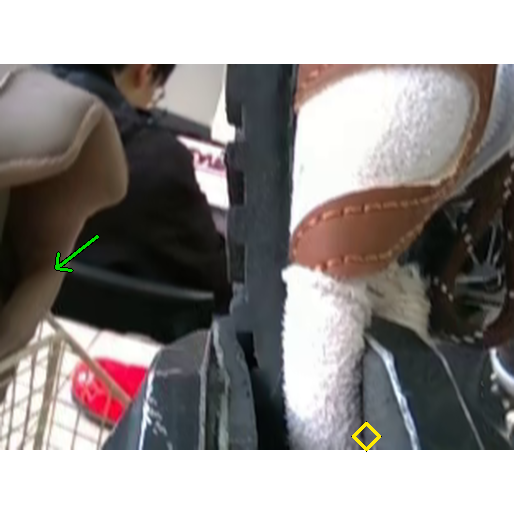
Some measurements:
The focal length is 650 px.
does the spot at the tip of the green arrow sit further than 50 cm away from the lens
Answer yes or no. no
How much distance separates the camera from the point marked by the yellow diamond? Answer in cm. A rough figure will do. roughly 7 cm
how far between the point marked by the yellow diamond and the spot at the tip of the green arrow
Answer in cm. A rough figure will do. roughly 17 cm
